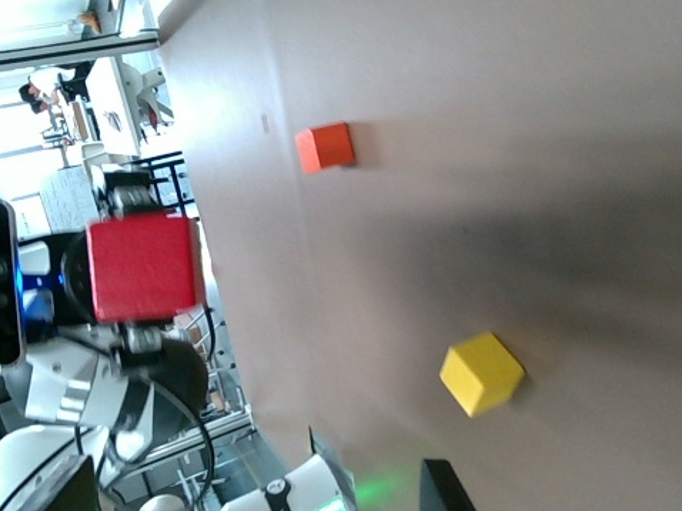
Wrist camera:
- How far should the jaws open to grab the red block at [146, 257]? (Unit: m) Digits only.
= 0.054
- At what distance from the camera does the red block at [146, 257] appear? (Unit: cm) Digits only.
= 27.7
